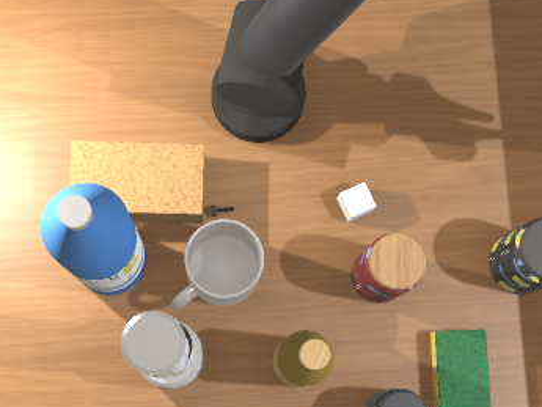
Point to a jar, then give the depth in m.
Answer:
(388, 267), 1.048 m

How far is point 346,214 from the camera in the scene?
118.3 cm

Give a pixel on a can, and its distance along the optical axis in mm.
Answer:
(154, 344), 776 mm

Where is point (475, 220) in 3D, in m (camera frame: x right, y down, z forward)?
(0.258, 0.022, 1.204)

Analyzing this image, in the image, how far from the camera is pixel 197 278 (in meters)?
1.164

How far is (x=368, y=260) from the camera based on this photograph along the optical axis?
106.6cm

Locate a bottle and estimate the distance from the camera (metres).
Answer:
(93, 238), 0.896 metres

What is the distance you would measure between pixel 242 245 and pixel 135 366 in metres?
0.417

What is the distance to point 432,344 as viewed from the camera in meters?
1.157

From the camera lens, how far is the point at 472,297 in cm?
118.4

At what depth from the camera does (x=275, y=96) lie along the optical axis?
1040 mm

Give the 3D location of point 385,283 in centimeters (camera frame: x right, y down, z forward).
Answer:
(12.6, 8.9, 104.4)

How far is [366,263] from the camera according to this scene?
3.498ft

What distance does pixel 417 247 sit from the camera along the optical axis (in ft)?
3.459
